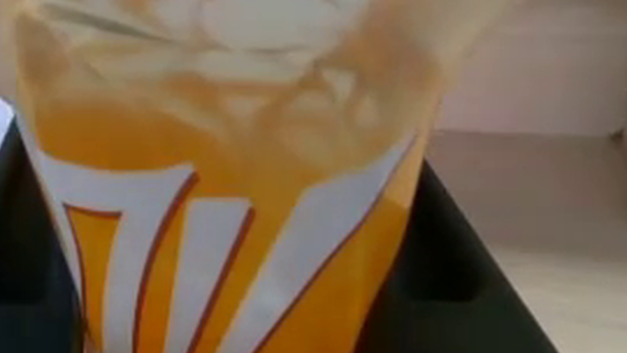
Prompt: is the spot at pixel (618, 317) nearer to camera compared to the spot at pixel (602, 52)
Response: yes

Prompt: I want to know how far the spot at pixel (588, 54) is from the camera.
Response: 0.495 meters, roughly.

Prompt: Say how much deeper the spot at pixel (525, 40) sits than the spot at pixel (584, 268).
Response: I'd say 0.088 meters.

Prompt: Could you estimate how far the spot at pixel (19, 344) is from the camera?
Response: I'd estimate 0.072 meters.

